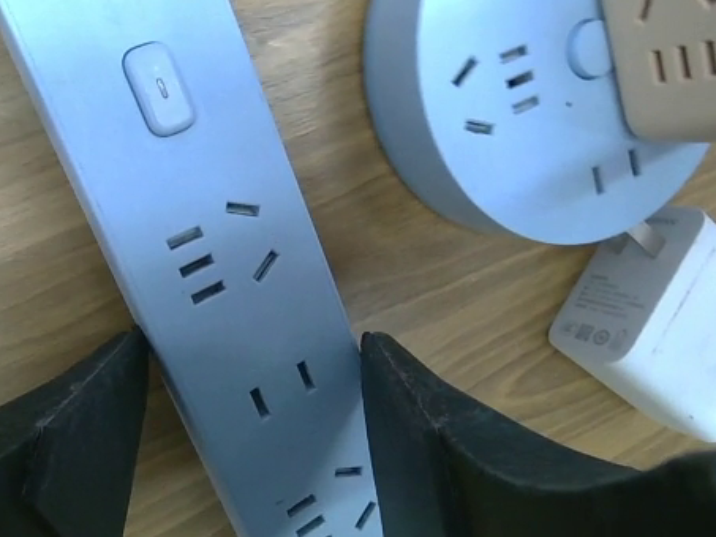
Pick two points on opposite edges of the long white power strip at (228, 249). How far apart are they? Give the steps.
True span ≈ 4.4 cm
Opposite edges: (122, 290), (309, 218)
Span in pixels = √((309 - 122)² + (290 - 218)²) = 200 px
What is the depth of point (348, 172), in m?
0.171
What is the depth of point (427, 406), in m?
0.095
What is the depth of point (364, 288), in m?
0.178
